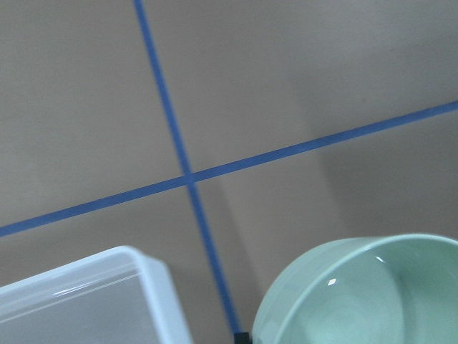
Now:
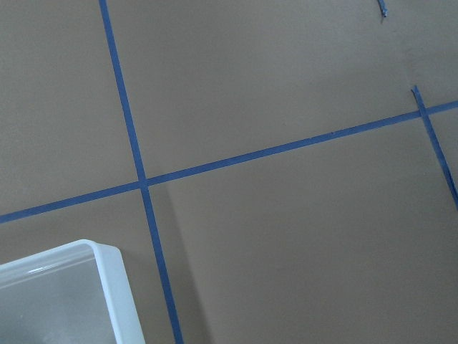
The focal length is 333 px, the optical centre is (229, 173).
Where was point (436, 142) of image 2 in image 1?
out of view
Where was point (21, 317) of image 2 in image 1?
out of view
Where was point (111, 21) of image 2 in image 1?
out of view
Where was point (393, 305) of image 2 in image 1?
out of view
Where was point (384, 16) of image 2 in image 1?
out of view
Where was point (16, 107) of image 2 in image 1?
out of view
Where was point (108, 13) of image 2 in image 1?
out of view
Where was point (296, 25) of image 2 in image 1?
out of view
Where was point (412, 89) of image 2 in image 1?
out of view
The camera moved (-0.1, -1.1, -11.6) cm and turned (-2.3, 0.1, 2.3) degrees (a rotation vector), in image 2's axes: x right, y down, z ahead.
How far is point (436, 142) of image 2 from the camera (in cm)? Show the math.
In image 1: out of view, so can't triangulate
Estimated depth ≈ 45.5 cm
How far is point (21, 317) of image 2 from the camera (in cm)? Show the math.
In image 1: out of view, so can't triangulate
Estimated depth ≈ 40.4 cm
